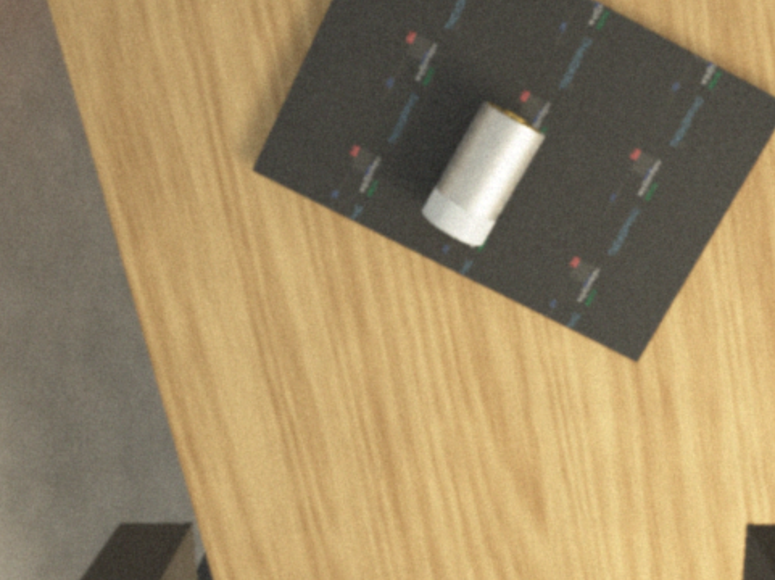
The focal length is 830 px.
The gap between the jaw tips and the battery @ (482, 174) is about 0.28 m.
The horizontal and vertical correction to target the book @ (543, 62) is 0.04 m right and 0.05 m up.
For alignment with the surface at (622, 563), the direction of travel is right.
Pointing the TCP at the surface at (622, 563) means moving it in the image down.
